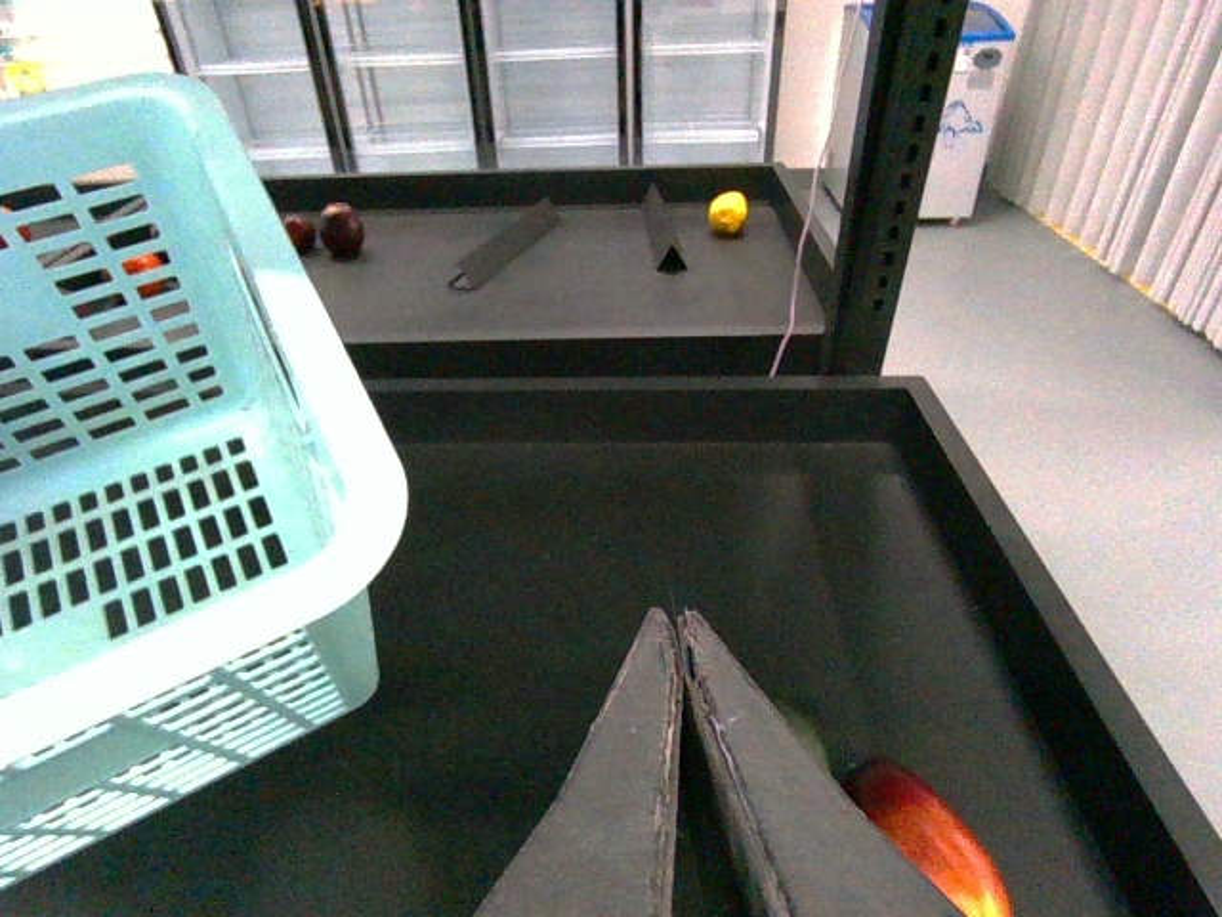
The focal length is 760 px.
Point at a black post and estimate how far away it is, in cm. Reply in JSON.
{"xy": [913, 33], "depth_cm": 63.0}
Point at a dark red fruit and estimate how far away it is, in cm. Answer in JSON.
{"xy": [340, 230], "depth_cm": 129.8}
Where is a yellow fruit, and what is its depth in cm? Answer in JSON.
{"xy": [728, 211], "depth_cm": 133.9}
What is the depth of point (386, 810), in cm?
50.1
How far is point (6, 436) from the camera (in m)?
0.398
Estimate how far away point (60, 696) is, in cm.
18.5
